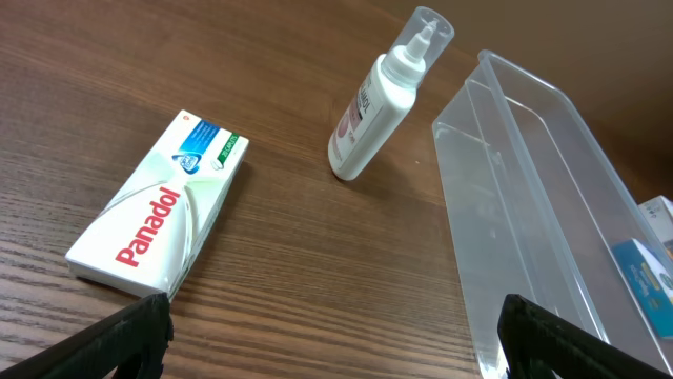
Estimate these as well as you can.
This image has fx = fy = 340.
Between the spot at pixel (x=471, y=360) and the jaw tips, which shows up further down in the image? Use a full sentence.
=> The spot at pixel (x=471, y=360) is further down in the image.
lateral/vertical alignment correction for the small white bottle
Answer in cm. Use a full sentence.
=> Getting the TCP in line with the small white bottle takes 3.2 centimetres to the right and 2.5 centimetres up.
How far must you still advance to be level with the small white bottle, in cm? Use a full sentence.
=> Along the tool axis, the small white bottle sits beyond the tool tip by 16.7 centimetres.
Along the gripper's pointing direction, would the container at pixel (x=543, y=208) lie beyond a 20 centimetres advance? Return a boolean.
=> false
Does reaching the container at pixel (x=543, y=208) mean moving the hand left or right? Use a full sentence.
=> Relative to the gripper, the container at pixel (x=543, y=208) is on the right.
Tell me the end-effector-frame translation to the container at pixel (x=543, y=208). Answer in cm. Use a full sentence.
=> The hand-frame displacement from the fingertips to the container at pixel (x=543, y=208) is 14.1 centimetres to the right, 4.1 centimetres down and 13.2 centimetres forward.
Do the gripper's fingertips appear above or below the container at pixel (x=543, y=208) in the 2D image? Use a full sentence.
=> The gripper's fingertips appear below the container at pixel (x=543, y=208) in the 2D image.
